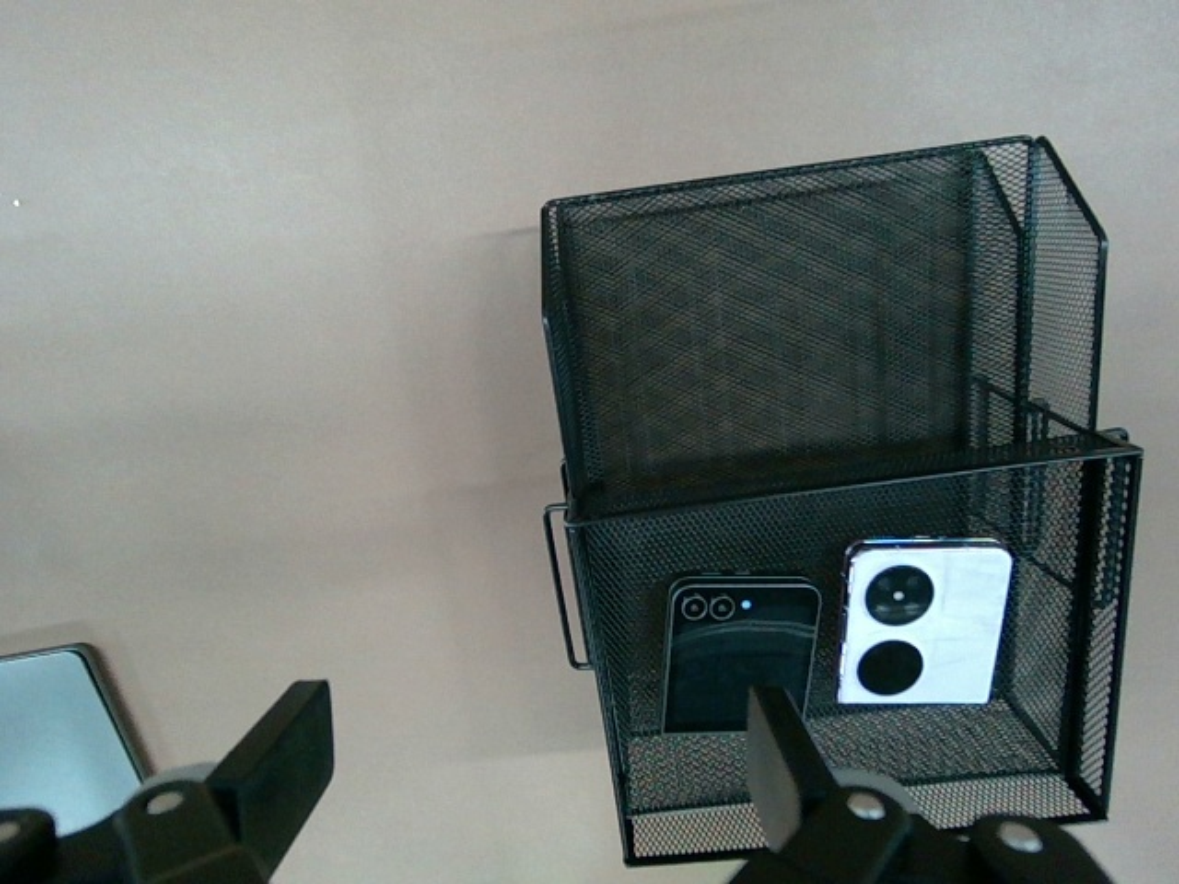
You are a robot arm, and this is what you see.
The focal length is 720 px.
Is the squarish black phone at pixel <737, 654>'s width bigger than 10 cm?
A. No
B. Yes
A. No

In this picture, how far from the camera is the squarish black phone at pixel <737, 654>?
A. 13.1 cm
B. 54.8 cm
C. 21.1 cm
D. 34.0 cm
D. 34.0 cm

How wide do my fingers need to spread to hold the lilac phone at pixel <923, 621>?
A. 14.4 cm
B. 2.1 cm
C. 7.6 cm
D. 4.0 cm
C. 7.6 cm

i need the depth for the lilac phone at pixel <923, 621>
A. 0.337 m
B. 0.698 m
A. 0.337 m

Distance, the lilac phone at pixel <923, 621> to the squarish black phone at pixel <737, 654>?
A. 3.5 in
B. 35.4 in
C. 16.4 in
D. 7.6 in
A. 3.5 in

